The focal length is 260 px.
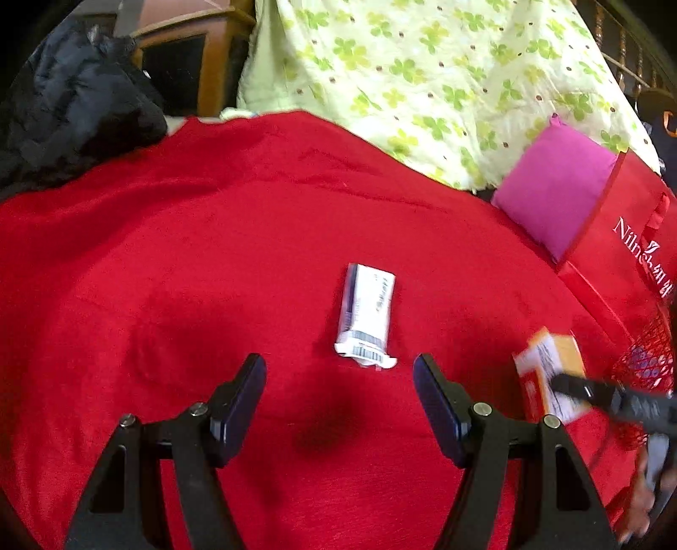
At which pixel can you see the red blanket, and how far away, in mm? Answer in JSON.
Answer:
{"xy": [169, 275], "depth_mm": 211}

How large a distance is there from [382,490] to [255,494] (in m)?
0.077

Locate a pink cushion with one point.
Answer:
[554,191]

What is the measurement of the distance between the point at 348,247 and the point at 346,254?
0.015 metres

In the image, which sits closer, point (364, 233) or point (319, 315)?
point (319, 315)

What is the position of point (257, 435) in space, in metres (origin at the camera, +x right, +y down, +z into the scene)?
(-0.050, 0.090, 0.138)

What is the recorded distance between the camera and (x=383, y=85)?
63.6 centimetres

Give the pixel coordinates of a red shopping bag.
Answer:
(626, 254)

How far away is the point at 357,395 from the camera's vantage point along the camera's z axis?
0.562 feet

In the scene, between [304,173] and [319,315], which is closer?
[319,315]

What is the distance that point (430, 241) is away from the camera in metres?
0.343

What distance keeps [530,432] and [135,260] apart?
12.93 inches

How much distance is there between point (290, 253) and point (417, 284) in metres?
0.138

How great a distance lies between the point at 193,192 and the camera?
31.8 cm

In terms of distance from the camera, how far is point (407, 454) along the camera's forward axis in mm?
144

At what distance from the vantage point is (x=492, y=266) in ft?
1.103

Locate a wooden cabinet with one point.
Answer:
(191, 55)

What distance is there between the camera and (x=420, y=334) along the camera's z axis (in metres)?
0.223

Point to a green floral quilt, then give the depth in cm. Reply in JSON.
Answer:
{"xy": [423, 76], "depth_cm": 61.8}

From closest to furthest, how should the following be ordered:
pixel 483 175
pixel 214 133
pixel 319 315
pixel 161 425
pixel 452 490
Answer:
pixel 161 425 < pixel 452 490 < pixel 319 315 < pixel 214 133 < pixel 483 175

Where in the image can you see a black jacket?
(72, 106)

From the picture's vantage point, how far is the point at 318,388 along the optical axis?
170mm

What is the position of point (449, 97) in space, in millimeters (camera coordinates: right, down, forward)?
(385, -667, 654)
